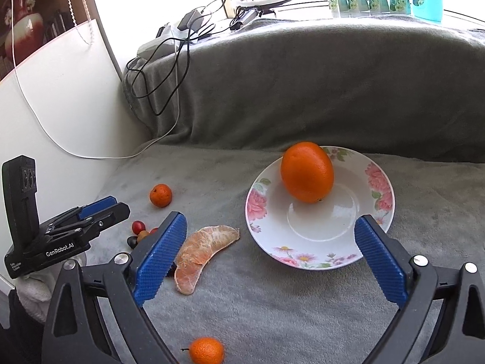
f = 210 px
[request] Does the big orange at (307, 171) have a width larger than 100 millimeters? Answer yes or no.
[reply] No.
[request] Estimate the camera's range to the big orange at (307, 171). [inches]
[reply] 9.4 inches.
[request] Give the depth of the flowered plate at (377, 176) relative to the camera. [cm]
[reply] 24.3 centimeters.
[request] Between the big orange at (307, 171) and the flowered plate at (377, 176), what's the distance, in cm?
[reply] 9.5 centimeters.
